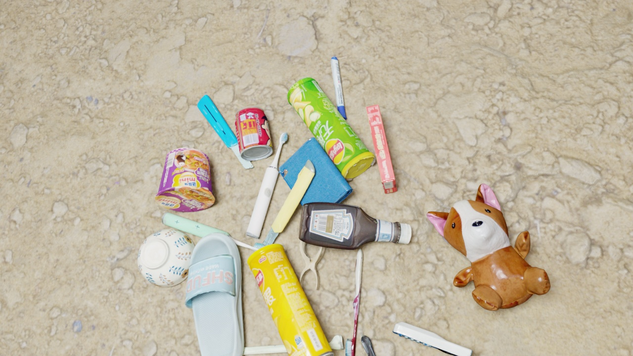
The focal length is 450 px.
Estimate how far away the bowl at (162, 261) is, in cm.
87.1
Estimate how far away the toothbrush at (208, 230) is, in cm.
88.4
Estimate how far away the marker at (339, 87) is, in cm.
93.6
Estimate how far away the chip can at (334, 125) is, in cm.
88.3
